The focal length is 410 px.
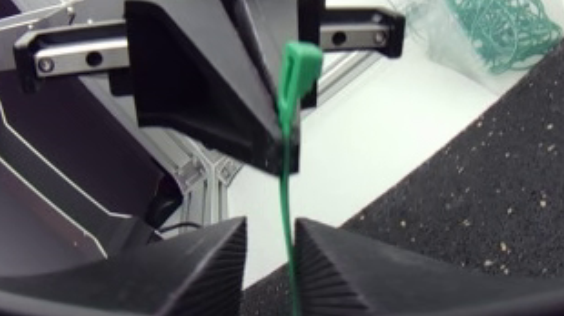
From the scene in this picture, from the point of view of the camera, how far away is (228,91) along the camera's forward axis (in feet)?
0.320

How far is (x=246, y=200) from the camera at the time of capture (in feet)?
2.245

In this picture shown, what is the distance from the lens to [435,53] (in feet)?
1.838

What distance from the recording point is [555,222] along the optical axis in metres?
0.276

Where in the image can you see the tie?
[297, 302]

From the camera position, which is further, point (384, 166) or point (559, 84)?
point (384, 166)

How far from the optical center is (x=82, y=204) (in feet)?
1.327

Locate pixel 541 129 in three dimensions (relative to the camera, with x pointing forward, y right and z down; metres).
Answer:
(0.348, 0.254, -0.022)

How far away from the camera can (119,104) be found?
2.355 ft

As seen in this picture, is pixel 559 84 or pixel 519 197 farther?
pixel 559 84

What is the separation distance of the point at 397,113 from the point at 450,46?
5.25 inches

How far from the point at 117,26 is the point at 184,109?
45 millimetres

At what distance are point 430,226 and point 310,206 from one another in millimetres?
208

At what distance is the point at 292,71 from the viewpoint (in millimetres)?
85

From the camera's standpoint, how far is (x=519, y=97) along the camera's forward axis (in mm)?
401

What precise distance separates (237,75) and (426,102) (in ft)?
1.616

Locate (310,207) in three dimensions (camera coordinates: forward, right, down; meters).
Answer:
(0.552, 0.038, 0.067)

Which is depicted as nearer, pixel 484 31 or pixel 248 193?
pixel 484 31
